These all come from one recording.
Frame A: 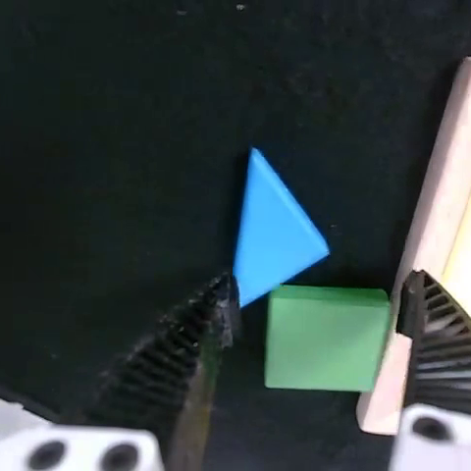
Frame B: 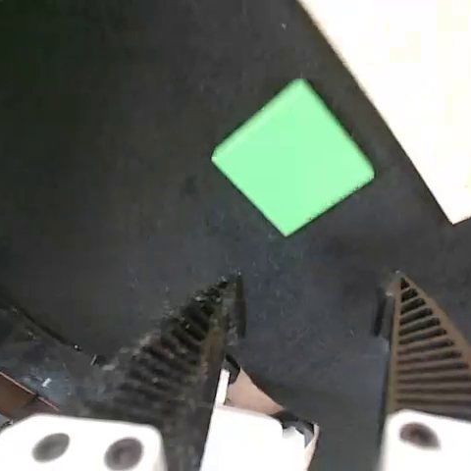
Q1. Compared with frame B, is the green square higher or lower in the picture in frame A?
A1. lower

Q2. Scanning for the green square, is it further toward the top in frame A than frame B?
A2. no

